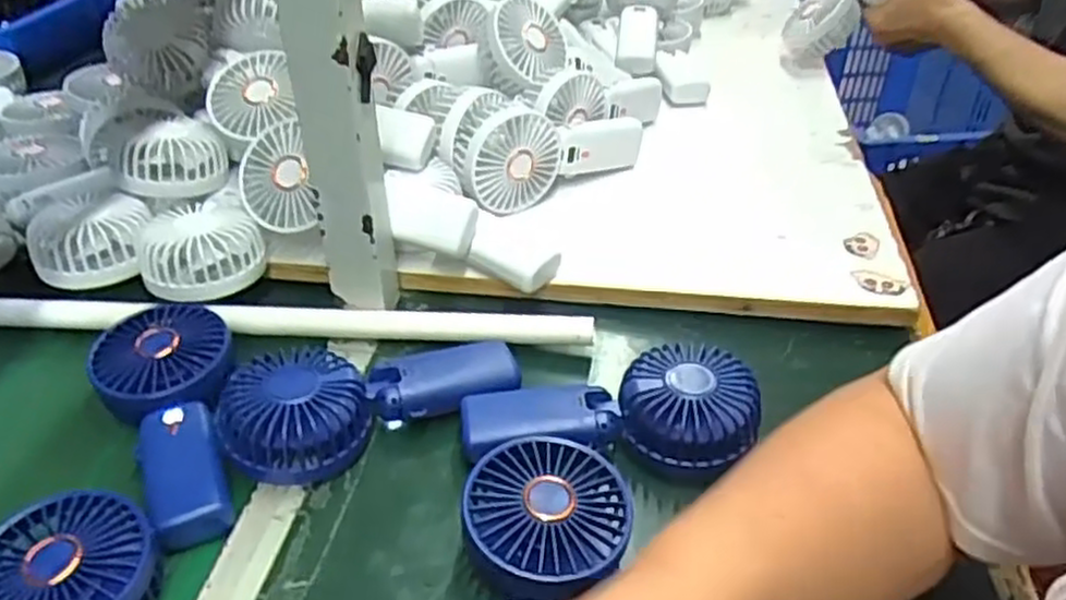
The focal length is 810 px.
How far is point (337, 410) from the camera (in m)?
0.483
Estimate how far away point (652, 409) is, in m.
0.485
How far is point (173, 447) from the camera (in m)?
0.487
